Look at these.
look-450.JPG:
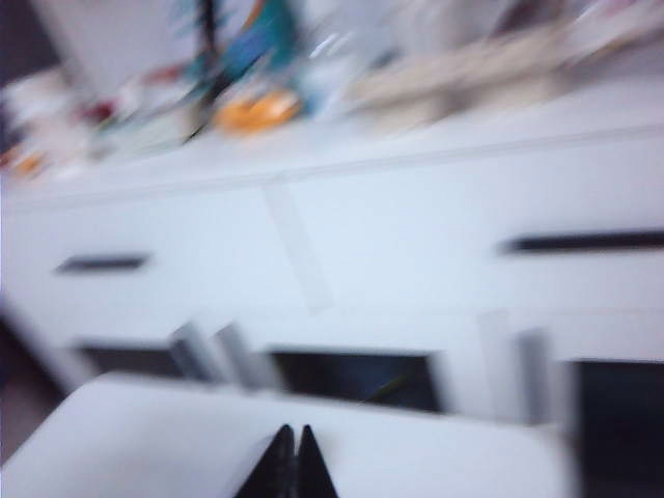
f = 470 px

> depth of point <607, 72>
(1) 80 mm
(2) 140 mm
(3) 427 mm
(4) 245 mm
(3)
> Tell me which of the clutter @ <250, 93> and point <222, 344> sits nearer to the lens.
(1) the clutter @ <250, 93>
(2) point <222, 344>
(1)
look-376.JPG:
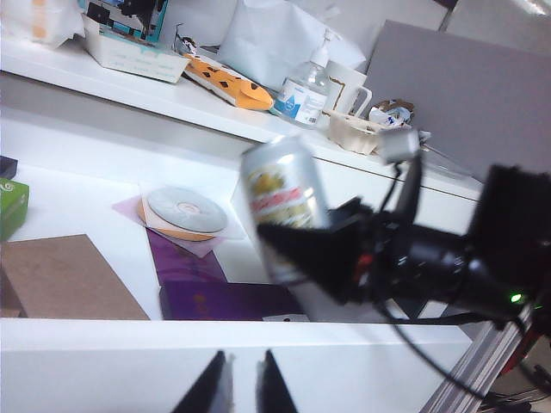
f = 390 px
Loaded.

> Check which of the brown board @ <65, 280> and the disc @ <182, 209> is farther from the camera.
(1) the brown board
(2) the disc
(2)
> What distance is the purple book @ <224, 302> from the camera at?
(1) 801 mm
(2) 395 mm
(2)
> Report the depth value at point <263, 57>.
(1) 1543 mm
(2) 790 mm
(2)
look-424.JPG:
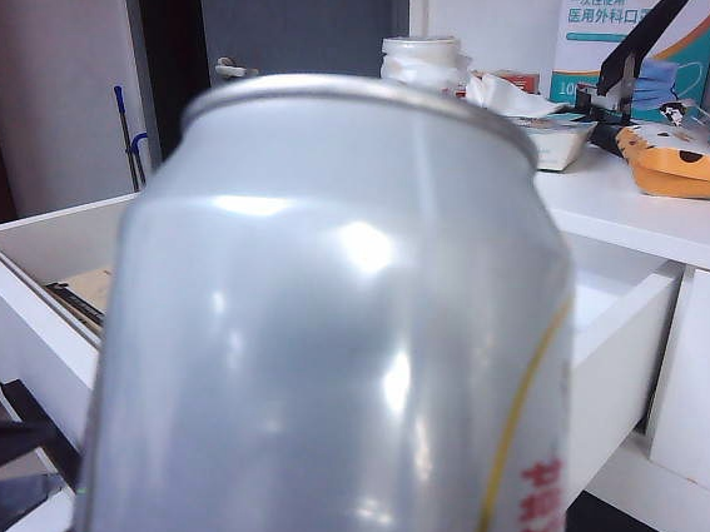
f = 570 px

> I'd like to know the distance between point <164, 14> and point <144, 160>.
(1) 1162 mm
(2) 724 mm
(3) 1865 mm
(2)
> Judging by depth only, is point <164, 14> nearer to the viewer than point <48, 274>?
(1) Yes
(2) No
(2)
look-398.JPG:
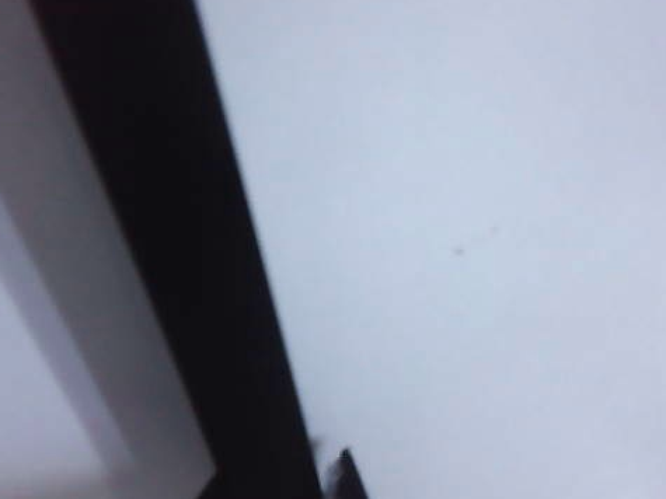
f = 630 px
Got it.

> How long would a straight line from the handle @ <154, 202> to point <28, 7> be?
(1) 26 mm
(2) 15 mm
(1)
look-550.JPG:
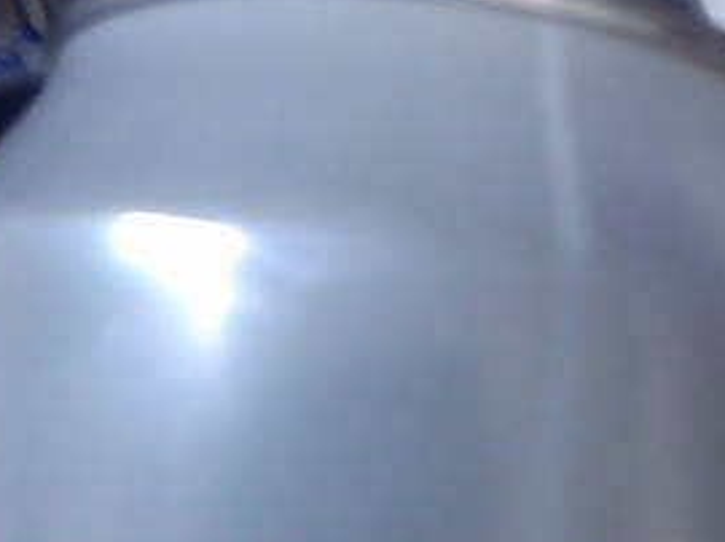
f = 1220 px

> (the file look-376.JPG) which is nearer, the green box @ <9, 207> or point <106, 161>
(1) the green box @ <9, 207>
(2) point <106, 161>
(1)
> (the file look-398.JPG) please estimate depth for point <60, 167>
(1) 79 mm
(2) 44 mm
(1)
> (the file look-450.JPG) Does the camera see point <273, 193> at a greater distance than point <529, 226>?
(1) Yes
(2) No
(1)
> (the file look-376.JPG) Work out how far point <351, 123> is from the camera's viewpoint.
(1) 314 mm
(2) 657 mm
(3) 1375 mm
(2)
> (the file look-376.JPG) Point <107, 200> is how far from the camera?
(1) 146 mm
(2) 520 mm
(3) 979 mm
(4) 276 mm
(2)
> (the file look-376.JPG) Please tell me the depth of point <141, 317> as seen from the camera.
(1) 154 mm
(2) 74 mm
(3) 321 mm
(3)
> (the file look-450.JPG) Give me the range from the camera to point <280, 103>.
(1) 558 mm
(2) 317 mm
(1)
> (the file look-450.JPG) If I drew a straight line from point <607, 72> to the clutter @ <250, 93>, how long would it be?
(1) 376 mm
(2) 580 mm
(1)
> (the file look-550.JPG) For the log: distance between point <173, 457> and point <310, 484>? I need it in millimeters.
8 mm
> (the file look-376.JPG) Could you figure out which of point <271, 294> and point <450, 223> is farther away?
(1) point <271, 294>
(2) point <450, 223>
(2)
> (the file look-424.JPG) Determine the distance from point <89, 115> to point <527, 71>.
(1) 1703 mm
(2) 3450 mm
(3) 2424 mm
(1)
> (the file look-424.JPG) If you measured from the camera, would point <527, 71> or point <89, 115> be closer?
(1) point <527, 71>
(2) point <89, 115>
(1)
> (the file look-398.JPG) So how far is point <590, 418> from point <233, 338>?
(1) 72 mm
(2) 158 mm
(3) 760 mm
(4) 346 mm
(1)
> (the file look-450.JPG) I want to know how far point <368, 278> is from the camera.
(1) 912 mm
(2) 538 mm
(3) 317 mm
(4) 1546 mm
(2)
